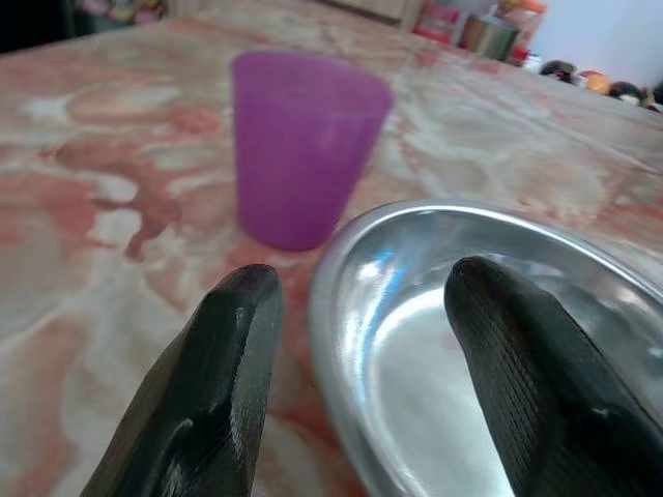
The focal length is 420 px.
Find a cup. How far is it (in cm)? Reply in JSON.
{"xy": [306, 144], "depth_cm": 15.6}
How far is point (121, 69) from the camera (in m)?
0.335
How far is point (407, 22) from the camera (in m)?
0.937
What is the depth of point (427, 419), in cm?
14.6
